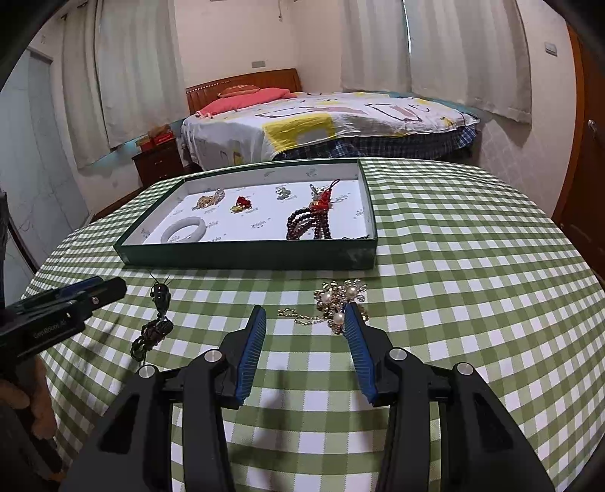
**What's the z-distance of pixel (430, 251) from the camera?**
Its depth is about 214 mm.

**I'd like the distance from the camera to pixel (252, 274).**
Roughly 219 mm.

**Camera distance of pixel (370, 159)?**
That's 483 mm.

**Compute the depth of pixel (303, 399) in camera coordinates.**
Roughly 126 mm.

